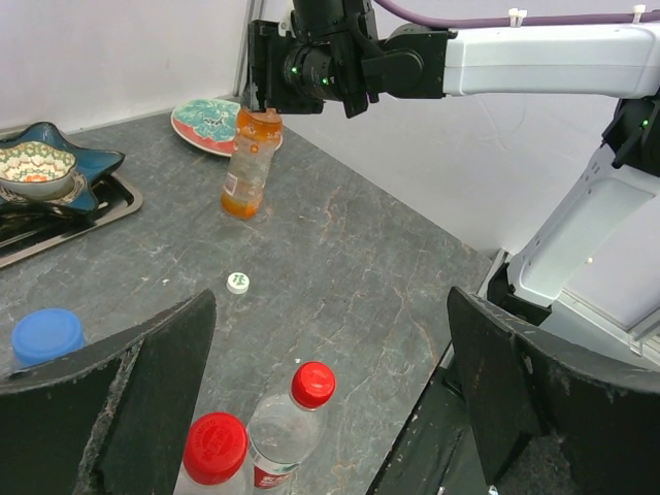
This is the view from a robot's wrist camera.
- In top-left-origin pixel coordinates, is the y of the white cap at pixel (x=237, y=283) minus the y of the red cap at pixel (x=312, y=387) positive or negative?
= negative
- Suppose two copies of the blue cap at pixel (x=48, y=334) slid sideways at the same speed in opposite directions. Which way, left or right, is the one that exits the photo last going?
= right
- Would it be a mistake to say the blue cap at pixel (x=48, y=334) is farther from the camera than the white cap at pixel (x=237, y=283)?
= yes
- Would denying that the white cap at pixel (x=237, y=283) is to the right of the blue cap at pixel (x=48, y=334) be a mistake?
= yes
- If you index the photo as a matrix with rows counted from the top, does the white cap at pixel (x=237, y=283) sit in an earlier row than the red cap at pixel (x=312, y=387)?
= yes
